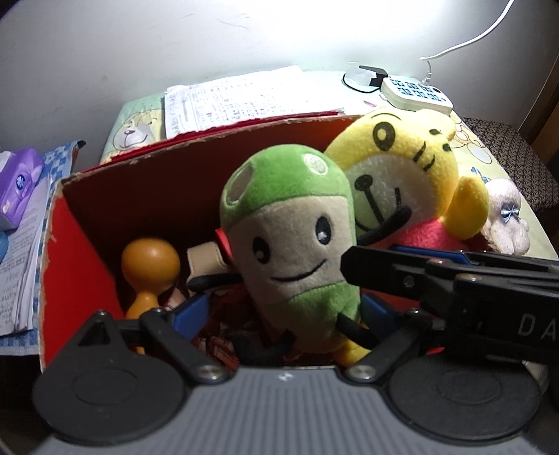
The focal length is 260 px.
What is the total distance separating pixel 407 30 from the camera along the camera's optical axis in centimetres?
46.3

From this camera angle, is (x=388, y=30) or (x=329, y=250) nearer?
(x=329, y=250)

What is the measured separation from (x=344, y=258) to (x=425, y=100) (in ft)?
1.727

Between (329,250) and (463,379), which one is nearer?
(463,379)

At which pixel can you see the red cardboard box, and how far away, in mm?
(157, 196), 194 mm

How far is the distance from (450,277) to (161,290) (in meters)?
0.219

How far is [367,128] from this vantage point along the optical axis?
0.532ft

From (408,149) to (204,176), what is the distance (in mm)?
153

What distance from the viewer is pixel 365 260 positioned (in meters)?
0.111

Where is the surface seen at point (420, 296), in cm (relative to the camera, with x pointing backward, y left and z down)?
(-8.7, -5.0, 2.4)

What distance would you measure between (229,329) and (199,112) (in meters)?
0.345

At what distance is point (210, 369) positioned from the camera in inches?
2.36

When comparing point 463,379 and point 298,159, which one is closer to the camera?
point 463,379

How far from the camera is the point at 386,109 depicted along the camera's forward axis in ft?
0.533

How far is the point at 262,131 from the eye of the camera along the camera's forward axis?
0.187 meters

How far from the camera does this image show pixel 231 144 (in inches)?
7.33

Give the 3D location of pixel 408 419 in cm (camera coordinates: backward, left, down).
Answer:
(-4.1, -2.6, 4.0)

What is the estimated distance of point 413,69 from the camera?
57.4cm
